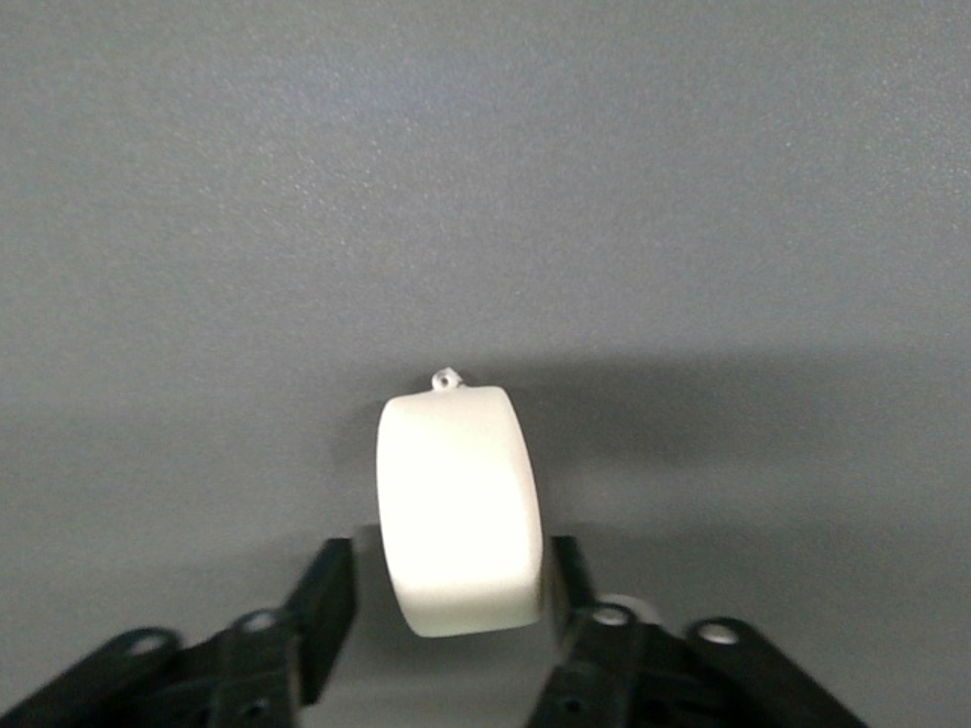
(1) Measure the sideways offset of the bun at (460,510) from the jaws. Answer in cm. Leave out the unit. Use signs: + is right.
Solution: 0.4
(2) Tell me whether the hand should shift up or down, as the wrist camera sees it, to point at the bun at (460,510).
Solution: up
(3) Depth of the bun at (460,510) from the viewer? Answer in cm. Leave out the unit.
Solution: 12.6
